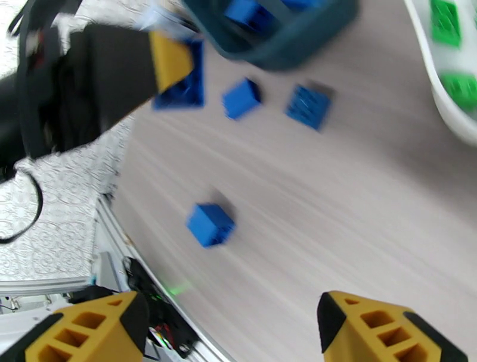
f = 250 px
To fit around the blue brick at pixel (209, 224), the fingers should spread 5.0 cm.
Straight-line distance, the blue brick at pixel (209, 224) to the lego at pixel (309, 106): 15.1 cm.
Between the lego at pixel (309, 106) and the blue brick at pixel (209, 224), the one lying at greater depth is the blue brick.
